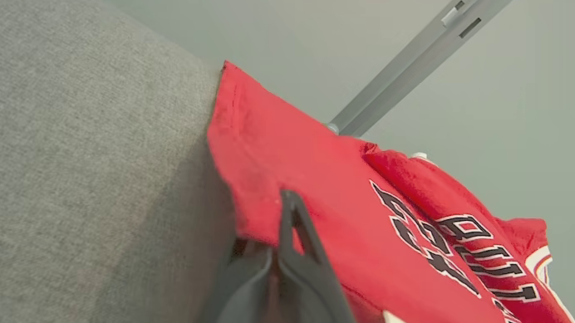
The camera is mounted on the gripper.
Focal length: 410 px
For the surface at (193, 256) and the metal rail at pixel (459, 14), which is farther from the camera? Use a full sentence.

For the surface at (193, 256) versus the metal rail at pixel (459, 14), the deeper object is the metal rail at pixel (459, 14).

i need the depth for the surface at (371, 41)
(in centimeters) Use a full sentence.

Seen from the camera, the surface at (371, 41) lies at a depth of 61.3 cm.

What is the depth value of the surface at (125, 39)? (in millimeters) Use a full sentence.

The distance from the camera to the surface at (125, 39) is 250 mm.

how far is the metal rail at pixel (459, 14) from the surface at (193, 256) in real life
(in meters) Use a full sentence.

Between the surface at (193, 256) and the metal rail at pixel (459, 14), the distance is 0.578 m.

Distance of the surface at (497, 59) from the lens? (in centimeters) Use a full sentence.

The estimated depth of the surface at (497, 59) from the camera is 65.2 cm.

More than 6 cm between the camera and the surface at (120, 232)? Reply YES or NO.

YES

